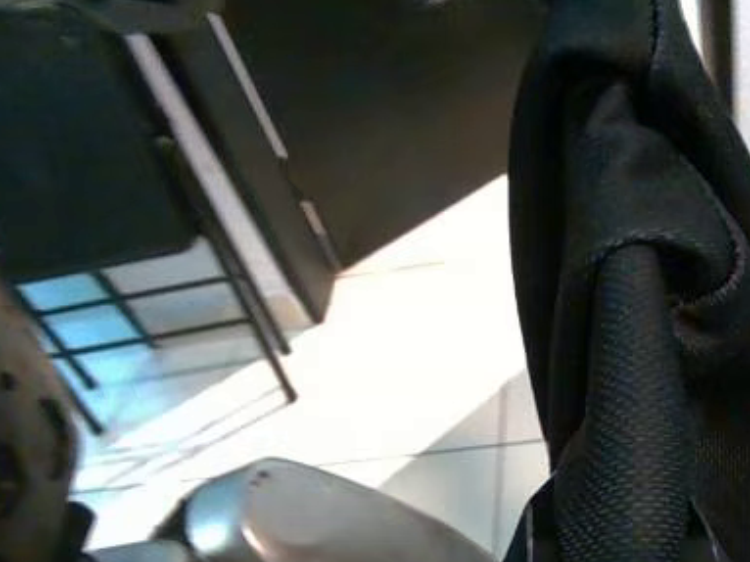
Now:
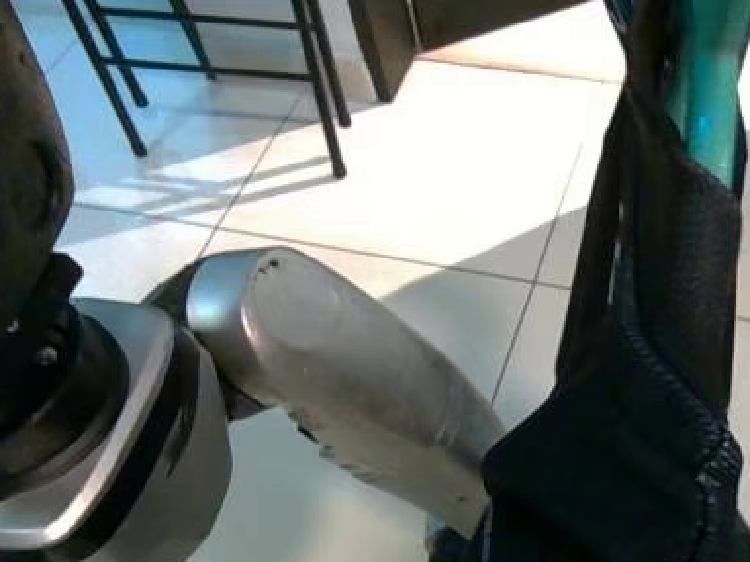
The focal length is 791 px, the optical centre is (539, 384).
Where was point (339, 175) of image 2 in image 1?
[292, 399]
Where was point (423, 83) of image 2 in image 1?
[349, 297]
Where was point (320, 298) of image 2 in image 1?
[313, 494]
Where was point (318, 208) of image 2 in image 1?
[281, 433]
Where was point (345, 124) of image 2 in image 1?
[287, 352]
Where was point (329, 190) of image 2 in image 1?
[287, 414]
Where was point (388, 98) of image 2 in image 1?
[320, 319]
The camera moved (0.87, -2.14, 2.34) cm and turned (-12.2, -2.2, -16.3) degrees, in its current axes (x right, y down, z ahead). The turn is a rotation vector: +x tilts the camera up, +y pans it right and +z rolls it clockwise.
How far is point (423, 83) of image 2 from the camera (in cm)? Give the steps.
Same point in image 1: (349, 297)
Lens distortion: small
Without the rotation = (349, 297) rotated by (12.2, 2.2, 16.3) degrees = (429, 74)
Shift in y = 74 - 83 = -9 px, too small to triangulate
Depth ≈ 136.6 cm
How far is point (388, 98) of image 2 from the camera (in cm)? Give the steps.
Same point in image 1: (320, 319)
Lens distortion: small
Without the rotation = (320, 319) rotated by (12.2, 2.2, 16.3) degrees = (395, 89)
Shift in y = 89 - 98 = -9 px, too small to triangulate
Depth ≈ 134.5 cm
